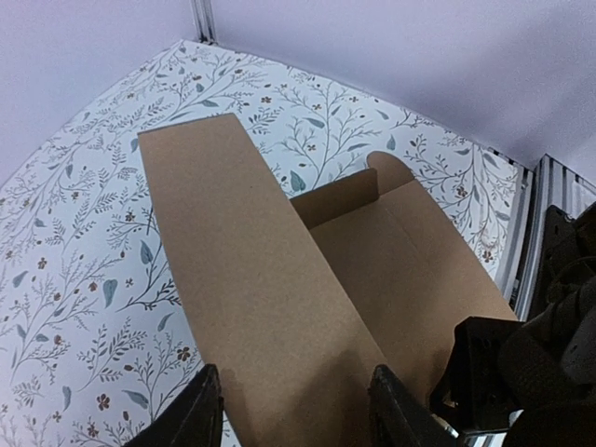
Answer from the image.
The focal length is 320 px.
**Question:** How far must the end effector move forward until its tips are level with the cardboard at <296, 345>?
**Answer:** Looks like 0.7 in.

